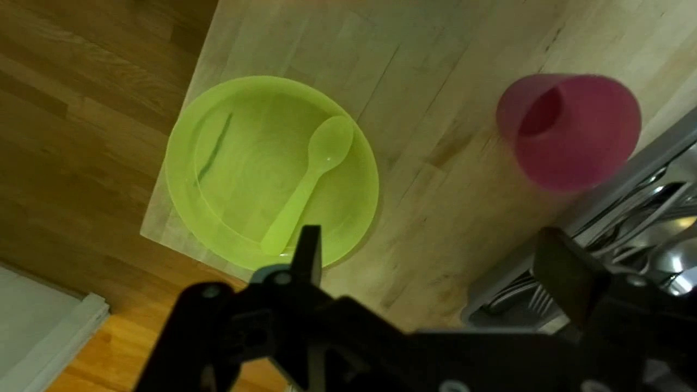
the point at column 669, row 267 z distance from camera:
36.2 cm.
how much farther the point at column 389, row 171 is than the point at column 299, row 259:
23.2 cm.
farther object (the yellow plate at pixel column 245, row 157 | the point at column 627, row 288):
The yellow plate at pixel column 245, row 157.
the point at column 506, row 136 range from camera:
32.3 cm.
